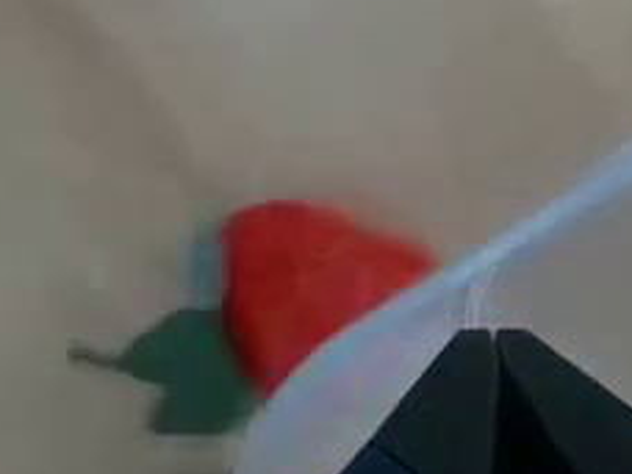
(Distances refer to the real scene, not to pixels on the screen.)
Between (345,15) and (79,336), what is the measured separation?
0.074 metres

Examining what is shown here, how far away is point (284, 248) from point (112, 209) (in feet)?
0.110

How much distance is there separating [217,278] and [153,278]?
12 millimetres

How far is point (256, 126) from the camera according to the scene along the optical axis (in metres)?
0.152

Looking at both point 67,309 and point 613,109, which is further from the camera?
point 67,309

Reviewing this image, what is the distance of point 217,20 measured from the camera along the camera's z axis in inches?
5.94

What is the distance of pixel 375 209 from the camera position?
0.150 m

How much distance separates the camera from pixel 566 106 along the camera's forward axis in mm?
140

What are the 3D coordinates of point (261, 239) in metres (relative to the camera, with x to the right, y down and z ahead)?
(-0.008, 0.000, 0.150)

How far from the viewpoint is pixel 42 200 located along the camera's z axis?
16.4 centimetres

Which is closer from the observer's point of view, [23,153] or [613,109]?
[613,109]

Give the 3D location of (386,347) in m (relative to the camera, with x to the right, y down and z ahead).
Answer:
(0.012, 0.018, 0.149)

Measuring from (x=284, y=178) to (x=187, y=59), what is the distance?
1.01 inches

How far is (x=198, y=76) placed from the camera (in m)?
0.153

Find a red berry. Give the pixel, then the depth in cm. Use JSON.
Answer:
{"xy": [303, 289], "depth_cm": 14.5}

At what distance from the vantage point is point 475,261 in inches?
5.79

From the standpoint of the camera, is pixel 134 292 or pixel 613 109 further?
pixel 134 292

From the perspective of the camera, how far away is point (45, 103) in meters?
0.160
